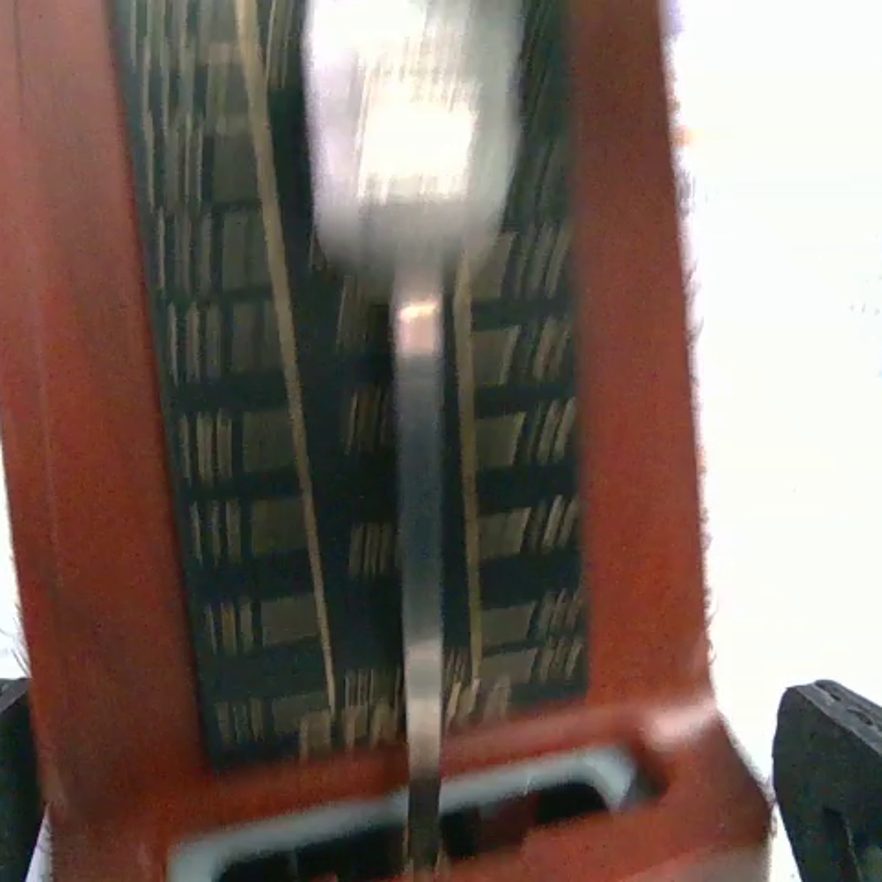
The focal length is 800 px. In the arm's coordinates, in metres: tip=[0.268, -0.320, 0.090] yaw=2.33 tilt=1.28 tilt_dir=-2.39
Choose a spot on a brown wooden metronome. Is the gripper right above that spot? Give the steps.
Brown wooden metronome: pixel (192, 340)
Where the gripper would land: (413, 726)
Gap right in the image ~ -0.022 m
Gap up in the image ~ 0.015 m
Image right, in the arm's axes = (cos(yaw), sin(yaw)) = (cos(2.33), sin(2.33)) = (-0.688, 0.725)
Image up, in the arm's axes = (-sin(yaw), cos(yaw)) = (-0.725, -0.688)
Move = gap right * image right + gap up * image up = -0.022 * (-0.688, 0.725) + 0.015 * (-0.725, -0.688) = (0.004, -0.026) m
Goal = tip + move = (0.268, -0.320) + (0.004, -0.026) = (0.272, -0.346) m
Distance to move = sqrt(0.004**2 + (-0.026)**2) = 0.026 m
Lined up (within 0.02 m)? 0.026 >= 0.02, so no
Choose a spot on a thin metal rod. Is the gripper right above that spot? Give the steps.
Thin metal rod: pixel (419, 430)
Where the gripper would land: (413, 726)
Gap right in the image ~ 0.000 m
Gap up in the image ~ 0.009 m
Image right, in the arm's axes = (cos(yaw), sin(yaw)) = (cos(2.33), sin(2.33)) = (-0.688, 0.725)
Image up, in the arm's axes = (-sin(yaw), cos(yaw)) = (-0.725, -0.688)
Move = gap right * image right + gap up * image up = 0.000 * (-0.688, 0.725) + 0.009 * (-0.725, -0.688) = (-0.007, -0.006) m
Goal = tip + move = (0.268, -0.320) + (-0.007, -0.006) = (0.261, -0.326) m
Distance to move = sqrt((-0.007)**2 + (-0.006)**2) = 0.009 m
Lined up (within 0.02 m)? 0.009 < 0.02, so yes
